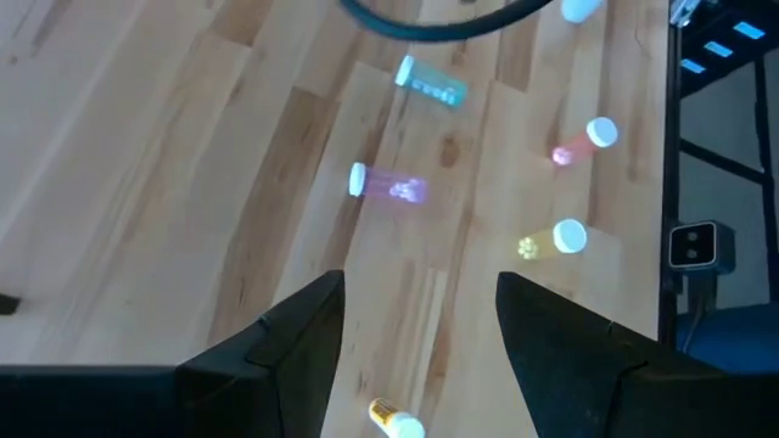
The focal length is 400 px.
> Give the horizontal offset in the image from the fingertips to the small white bottle near [391, 417]. (in centimeters)
1.1 centimetres to the left
> How far ahead, along the approach direction, is the small white bottle near [391, 417] from the gripper fingers? (in centimeters)
9.1 centimetres
> In the hand cam, gripper up or down to aim squarely at the small white bottle near [391, 417]?
down
